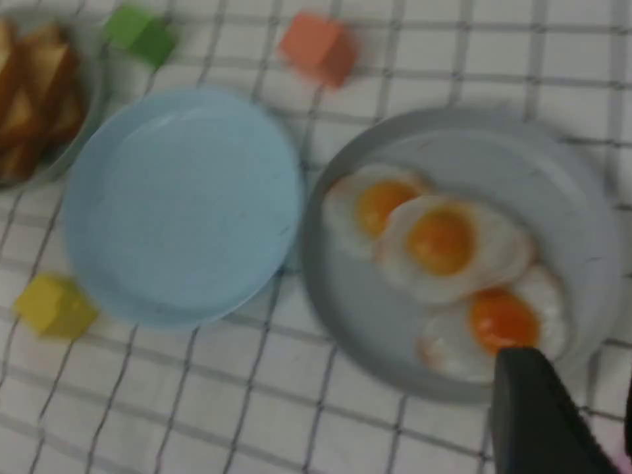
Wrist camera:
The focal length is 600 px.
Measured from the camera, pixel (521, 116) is 37.1 centimetres away.
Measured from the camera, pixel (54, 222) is 47.8 centimetres away.
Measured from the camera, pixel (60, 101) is 47.7 centimetres away.
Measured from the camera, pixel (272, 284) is 39.8 centimetres away.
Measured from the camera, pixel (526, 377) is 9.6 centimetres away.
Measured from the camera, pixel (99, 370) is 42.5 centimetres away.
